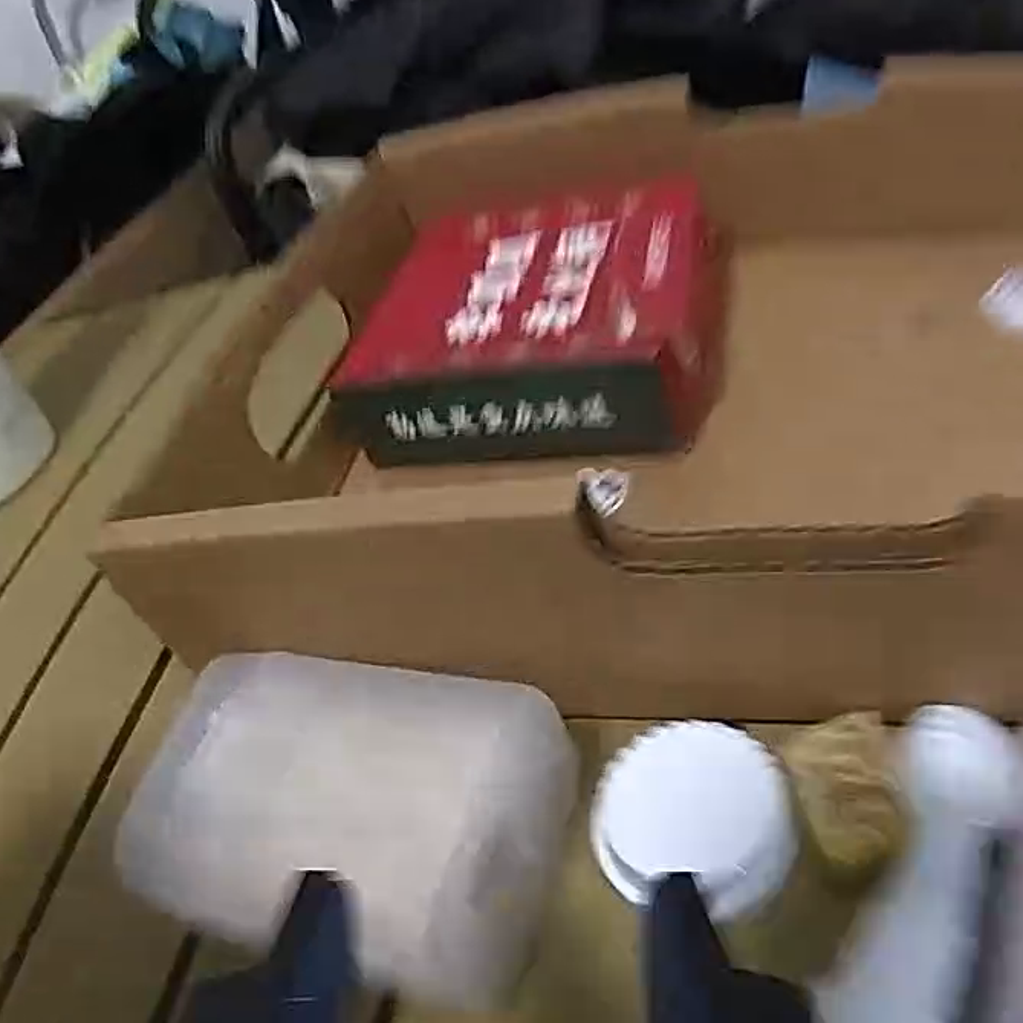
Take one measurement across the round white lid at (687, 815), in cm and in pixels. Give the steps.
True size ≈ 3.8 cm
Edges: (594, 798), (794, 836)
Size in pixels = √((794 - 594)² + (836 - 798)²) = 204 px
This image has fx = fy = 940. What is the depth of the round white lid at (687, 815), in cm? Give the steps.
Depth = focal length × true size / size in pixels = 940 × 3.8 / 204 = 17.5 cm
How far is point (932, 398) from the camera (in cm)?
23.2
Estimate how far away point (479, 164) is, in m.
0.294
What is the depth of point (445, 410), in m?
0.257
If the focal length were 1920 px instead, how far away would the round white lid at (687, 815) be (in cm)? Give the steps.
Depth = focal length × true size / size in pixels = 1920 × 3.8 / 204 = 35.8 cm
